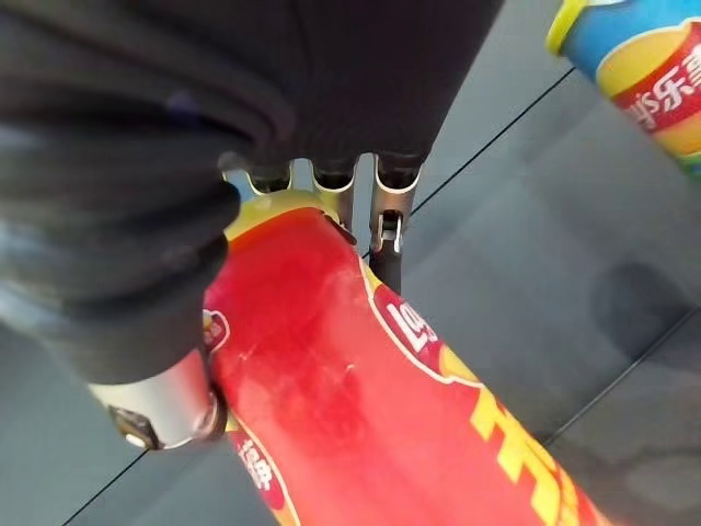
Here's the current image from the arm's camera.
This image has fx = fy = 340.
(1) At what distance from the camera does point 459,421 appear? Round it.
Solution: 8 cm.
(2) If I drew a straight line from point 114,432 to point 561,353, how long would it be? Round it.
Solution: 40 cm.
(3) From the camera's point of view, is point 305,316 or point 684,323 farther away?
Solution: Point 684,323.
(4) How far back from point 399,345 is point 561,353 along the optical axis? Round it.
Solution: 18 cm.
